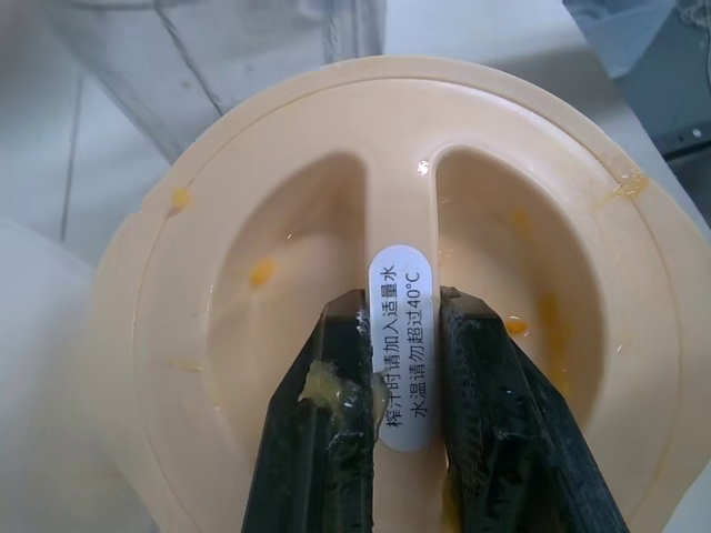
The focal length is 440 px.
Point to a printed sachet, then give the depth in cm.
I don't see a printed sachet.
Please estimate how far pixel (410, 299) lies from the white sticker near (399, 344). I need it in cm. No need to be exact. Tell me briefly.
The segment joining pixel (410, 299) and the white sticker near (399, 344) has a length of 1 centimeter.
